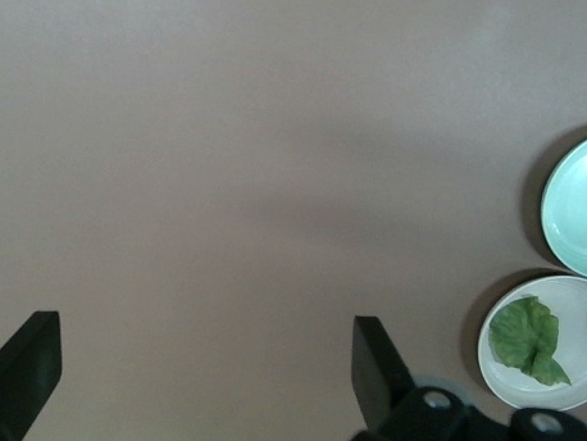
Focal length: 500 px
width of the leaf @ (x=523, y=332)?
A: 5.3 cm
B: 8.0 cm
B
